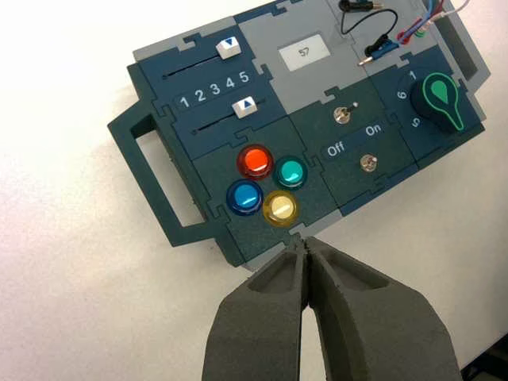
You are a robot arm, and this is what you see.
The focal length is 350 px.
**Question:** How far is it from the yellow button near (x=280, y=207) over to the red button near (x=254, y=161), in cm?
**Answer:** approx. 4.7 centimetres

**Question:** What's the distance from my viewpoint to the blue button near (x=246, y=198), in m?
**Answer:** approx. 0.298 metres

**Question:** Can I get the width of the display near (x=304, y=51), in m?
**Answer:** approx. 0.026 metres

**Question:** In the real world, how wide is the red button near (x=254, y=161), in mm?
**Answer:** approx. 33 millimetres

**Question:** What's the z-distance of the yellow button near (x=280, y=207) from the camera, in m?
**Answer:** approx. 0.304 metres

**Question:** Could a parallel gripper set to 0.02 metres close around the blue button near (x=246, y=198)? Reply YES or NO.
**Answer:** NO

